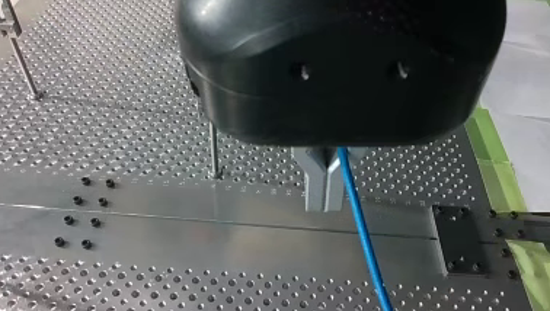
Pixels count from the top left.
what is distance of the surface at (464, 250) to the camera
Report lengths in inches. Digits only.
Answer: 21.0
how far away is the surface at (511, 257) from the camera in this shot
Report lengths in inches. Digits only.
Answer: 21.3
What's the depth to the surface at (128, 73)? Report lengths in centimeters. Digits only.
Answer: 72.9
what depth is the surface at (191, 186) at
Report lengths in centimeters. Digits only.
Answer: 58.1
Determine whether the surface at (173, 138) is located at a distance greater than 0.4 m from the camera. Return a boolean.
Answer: true
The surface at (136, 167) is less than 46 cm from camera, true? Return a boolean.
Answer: false
